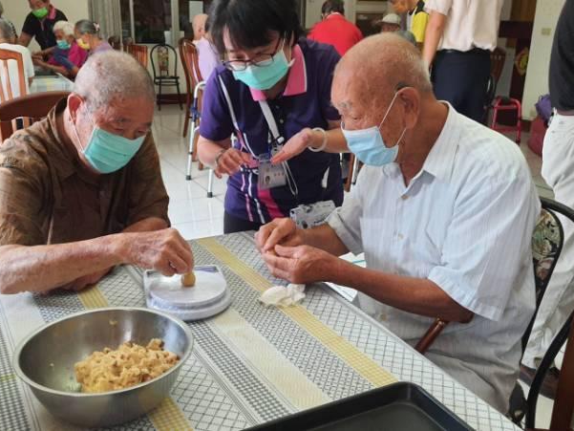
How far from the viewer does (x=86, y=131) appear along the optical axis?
1.43m

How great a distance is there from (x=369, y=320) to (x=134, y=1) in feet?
29.0

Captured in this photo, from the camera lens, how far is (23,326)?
1152mm

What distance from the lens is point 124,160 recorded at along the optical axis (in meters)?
1.51

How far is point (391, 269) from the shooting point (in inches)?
58.3

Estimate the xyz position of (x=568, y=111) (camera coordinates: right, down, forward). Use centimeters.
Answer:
(106, -39, 215)

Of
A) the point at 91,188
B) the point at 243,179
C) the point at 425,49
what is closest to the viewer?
the point at 91,188

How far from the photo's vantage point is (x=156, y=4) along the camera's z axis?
9.01 m

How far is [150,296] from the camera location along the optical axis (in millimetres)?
1243

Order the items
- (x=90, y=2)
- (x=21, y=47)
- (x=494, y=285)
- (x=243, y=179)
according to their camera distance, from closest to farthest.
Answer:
(x=494, y=285) → (x=243, y=179) → (x=21, y=47) → (x=90, y=2)

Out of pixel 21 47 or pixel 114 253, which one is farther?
pixel 21 47

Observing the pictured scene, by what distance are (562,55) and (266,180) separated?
3.90ft

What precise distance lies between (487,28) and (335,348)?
2829mm

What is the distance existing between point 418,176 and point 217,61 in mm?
899

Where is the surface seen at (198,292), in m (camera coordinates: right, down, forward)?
(-0.19, 0.17, 1.24)

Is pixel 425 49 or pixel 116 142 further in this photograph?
pixel 425 49

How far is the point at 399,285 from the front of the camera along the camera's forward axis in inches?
51.6

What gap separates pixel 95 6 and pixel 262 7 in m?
7.72

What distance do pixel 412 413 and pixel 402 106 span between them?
720 millimetres

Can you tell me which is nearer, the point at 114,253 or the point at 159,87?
the point at 114,253

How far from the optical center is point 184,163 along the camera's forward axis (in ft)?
18.0

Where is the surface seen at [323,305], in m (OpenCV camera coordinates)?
(0.08, 0.20, 1.27)

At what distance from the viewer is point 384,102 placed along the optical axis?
51.7 inches
